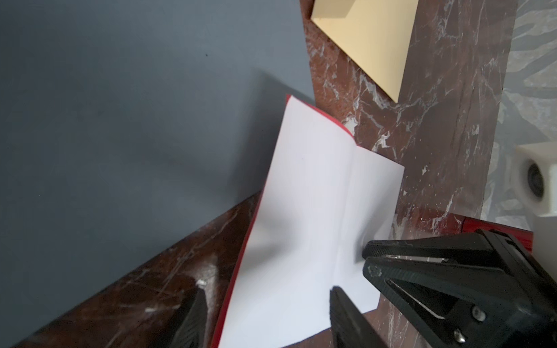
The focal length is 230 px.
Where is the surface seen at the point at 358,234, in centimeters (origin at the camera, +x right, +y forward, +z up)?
(6.1, 17.7, -4.3)

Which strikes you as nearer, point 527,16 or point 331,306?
point 331,306

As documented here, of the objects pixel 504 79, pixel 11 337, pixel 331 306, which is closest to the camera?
pixel 11 337

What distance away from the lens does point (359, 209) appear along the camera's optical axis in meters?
0.17

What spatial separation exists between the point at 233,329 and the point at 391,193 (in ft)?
0.55

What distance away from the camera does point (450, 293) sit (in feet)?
0.47

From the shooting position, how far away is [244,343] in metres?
0.11

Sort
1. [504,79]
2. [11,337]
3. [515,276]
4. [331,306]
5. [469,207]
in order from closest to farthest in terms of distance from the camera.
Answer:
1. [11,337]
2. [331,306]
3. [515,276]
4. [469,207]
5. [504,79]

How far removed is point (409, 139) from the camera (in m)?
0.22

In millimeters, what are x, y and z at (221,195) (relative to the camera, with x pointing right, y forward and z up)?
(-25, 96, -9)

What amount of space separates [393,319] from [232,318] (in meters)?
0.23

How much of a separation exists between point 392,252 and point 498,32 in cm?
47.1

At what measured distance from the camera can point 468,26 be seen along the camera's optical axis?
0.29 metres

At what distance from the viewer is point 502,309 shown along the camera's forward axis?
12.8 centimetres

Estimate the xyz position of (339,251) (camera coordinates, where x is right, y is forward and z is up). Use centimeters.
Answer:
(4.3, 16.3, -5.1)

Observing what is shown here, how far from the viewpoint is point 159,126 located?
0.08 m

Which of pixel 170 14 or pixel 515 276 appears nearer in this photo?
pixel 170 14

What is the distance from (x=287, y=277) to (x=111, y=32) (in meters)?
0.12

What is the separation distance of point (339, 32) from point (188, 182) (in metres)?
0.11

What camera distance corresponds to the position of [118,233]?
73 millimetres

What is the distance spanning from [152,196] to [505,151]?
0.74 metres

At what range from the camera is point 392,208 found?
8.42 inches

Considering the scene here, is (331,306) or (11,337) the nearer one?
(11,337)
